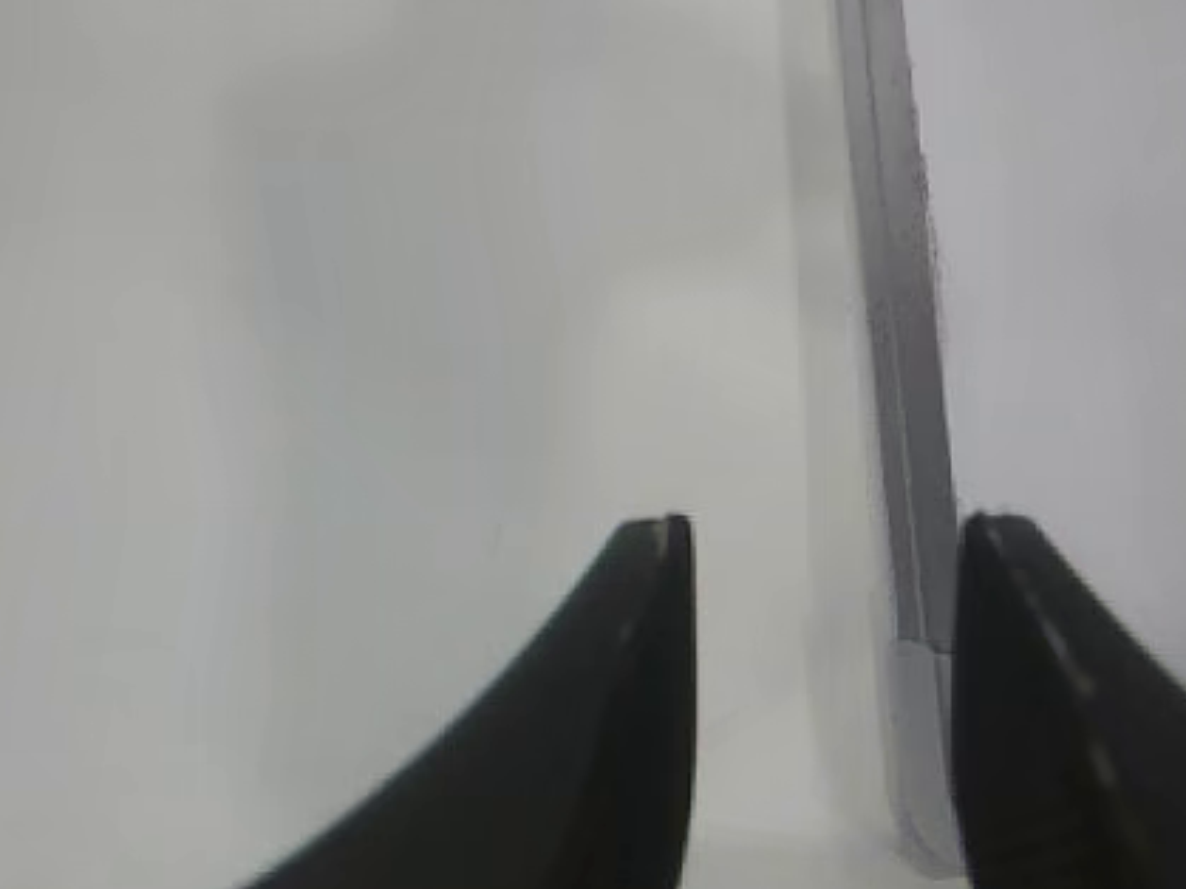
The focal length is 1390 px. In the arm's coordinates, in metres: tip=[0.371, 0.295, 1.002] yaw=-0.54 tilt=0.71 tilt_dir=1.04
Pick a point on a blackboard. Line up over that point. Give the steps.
Blackboard: at (904, 270)
Going straight down, the gripper lands at: (819, 703)
Error right in the image ≈ 0.024 m
Error up in the image ≈ 0.114 m
Image right, in the arm's axes = (cos(yaw), sin(yaw)) = (cos(-0.54), sin(-0.54)) = (0.858, -0.514)
Image up, in the arm's axes = (-sin(yaw), cos(yaw)) = (0.514, 0.858)
Move = error right · image right + error up · image up = 0.024 · (0.858, -0.514) + 0.114 · (0.514, 0.858) = (0.079, 0.085) m
Target = tip + move = (0.371, 0.295) + (0.079, 0.085) = (0.450, 0.380) m
Length of the move = √(0.079² + 0.085²) = 0.116 m
Lined up already (within 0.02 m)? 0.116 ≥ 0.02, so no
